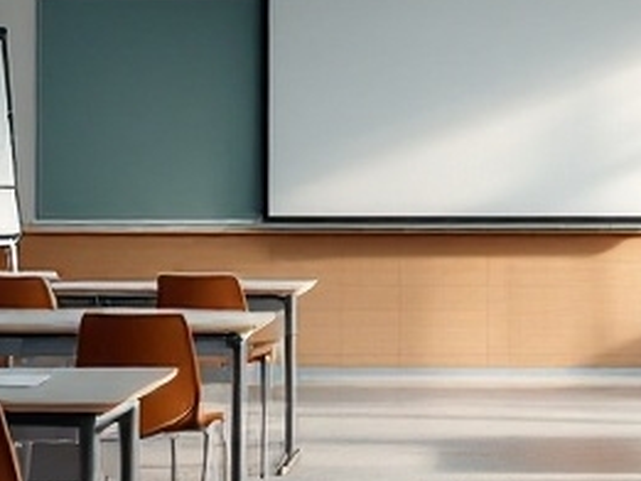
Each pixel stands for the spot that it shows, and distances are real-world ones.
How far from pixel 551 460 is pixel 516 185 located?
3.23m

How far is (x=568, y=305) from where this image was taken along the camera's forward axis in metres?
10.6

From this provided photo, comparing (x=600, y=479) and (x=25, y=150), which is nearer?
(x=600, y=479)

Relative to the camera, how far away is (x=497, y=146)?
34.4 ft

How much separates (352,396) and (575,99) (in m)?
2.29

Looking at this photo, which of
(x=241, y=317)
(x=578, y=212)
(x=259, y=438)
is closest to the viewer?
(x=241, y=317)

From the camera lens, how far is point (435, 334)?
10641 mm

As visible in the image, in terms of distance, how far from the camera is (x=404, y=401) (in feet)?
31.6

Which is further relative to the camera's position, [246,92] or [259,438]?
[246,92]

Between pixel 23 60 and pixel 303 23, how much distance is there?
5.64 ft

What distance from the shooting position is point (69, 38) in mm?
10671

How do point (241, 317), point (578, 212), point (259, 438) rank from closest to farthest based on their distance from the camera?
1. point (241, 317)
2. point (259, 438)
3. point (578, 212)

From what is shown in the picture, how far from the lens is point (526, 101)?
10.5m

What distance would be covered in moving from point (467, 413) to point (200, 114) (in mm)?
2713

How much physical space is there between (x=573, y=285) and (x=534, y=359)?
1.69 feet

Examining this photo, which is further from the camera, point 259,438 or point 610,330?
point 610,330

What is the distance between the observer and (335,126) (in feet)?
34.5

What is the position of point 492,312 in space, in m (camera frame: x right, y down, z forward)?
(1.06, 0.45, 10.62)

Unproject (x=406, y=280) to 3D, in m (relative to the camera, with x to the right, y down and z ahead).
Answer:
(0.53, 0.25, 10.64)

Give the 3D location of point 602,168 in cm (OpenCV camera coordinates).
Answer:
(172, -44, 1045)

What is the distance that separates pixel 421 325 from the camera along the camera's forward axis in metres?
10.6

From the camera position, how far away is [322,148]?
10.6 metres

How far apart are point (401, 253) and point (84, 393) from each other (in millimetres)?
6719
